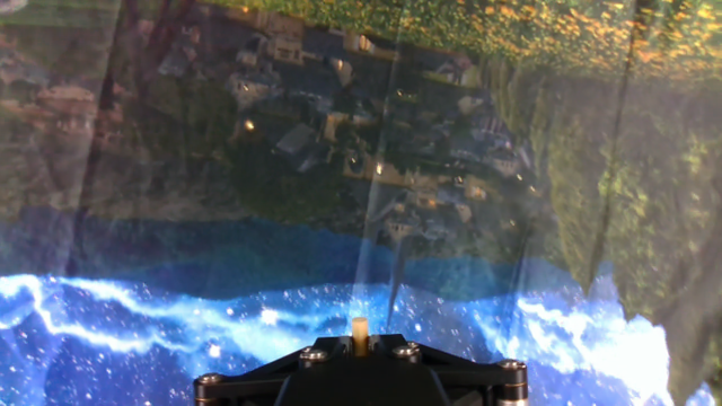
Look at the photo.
Query: Order the spot at (93,166) and the spot at (549,58) by distance to the camera: which is closest?
Result: the spot at (93,166)
Query: camera to the spot at (107,365) distance pls
[inches]
Result: 15.3in
Query: Distance from the spot at (93,166) to the spot at (675,228) (inches)?
Result: 22.0in
Query: What is the depth value of the spot at (675,228) (inches)?
Result: 19.1in
Query: I want to know how far the spot at (210,135) is from the spot at (426,122). [inches]
Result: 7.7in
Query: What depth does the camera see the spot at (210,135) at (inches)?
Result: 15.9in
